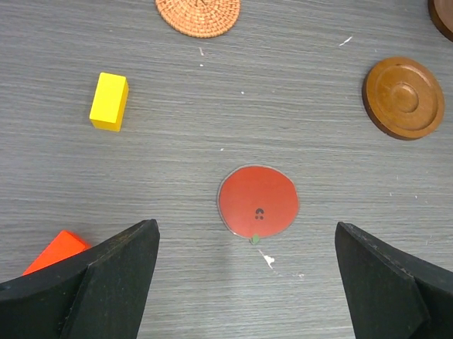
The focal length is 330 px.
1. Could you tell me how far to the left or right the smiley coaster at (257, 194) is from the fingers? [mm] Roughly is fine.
Right: 10 mm.
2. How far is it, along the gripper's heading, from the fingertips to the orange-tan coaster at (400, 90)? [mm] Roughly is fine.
279 mm.
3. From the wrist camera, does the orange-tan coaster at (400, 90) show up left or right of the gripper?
Right.
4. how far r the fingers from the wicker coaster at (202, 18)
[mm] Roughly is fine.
323 mm.
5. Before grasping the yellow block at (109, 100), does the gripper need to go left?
Yes.
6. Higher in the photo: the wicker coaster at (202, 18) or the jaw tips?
The wicker coaster at (202, 18).
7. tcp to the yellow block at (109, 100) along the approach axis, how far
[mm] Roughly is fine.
190 mm.
